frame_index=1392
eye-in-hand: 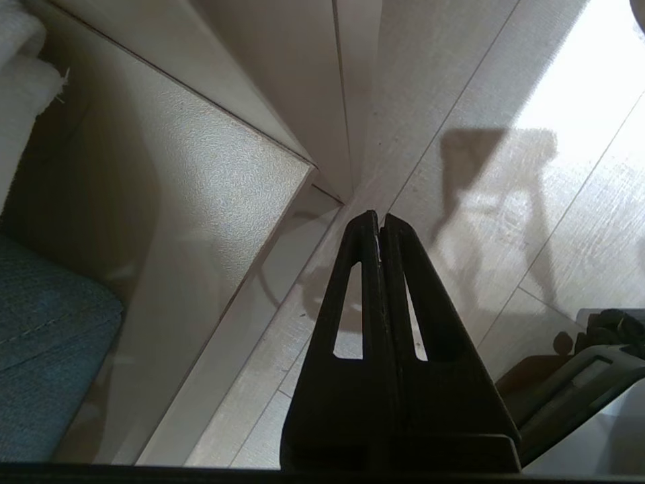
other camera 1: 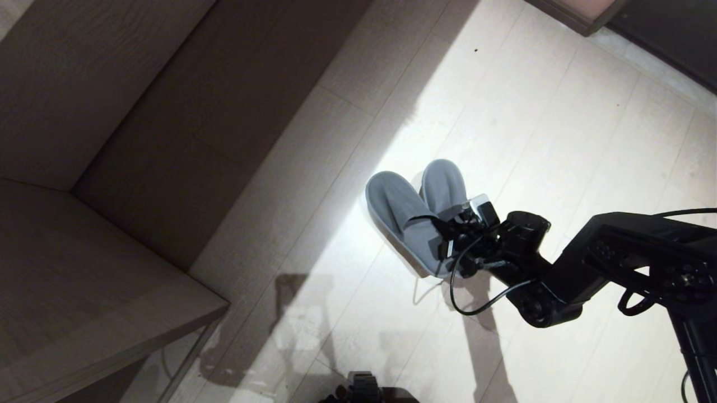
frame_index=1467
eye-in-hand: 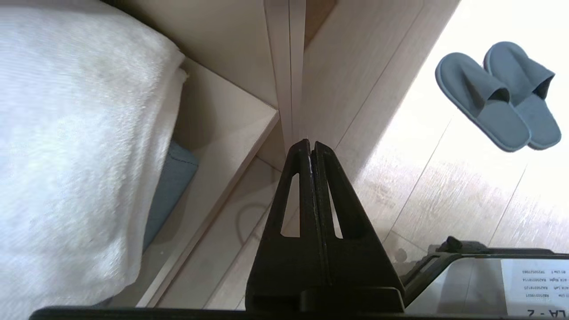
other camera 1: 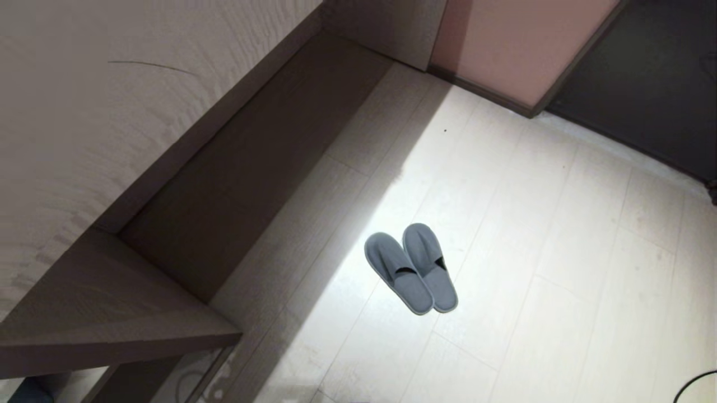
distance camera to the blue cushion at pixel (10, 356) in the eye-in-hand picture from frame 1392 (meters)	0.105
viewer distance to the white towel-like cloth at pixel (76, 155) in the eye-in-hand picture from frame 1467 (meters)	0.130
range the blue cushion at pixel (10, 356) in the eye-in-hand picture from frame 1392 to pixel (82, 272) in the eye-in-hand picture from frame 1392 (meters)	0.049
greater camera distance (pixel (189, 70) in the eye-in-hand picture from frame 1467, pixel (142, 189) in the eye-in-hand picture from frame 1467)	pixel (189, 70) in the eye-in-hand picture from frame 1467
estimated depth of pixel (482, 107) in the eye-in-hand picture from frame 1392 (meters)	0.545
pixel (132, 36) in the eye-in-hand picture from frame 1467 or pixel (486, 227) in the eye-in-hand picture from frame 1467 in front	pixel (132, 36) in the eye-in-hand picture from frame 1467
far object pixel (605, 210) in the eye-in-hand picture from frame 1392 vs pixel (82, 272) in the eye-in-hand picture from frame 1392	pixel (605, 210) in the eye-in-hand picture from frame 1392
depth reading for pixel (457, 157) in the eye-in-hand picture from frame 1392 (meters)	0.553
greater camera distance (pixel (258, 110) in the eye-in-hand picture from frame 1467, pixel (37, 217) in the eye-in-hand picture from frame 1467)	pixel (258, 110) in the eye-in-hand picture from frame 1467
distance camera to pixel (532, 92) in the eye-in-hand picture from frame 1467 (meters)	0.670
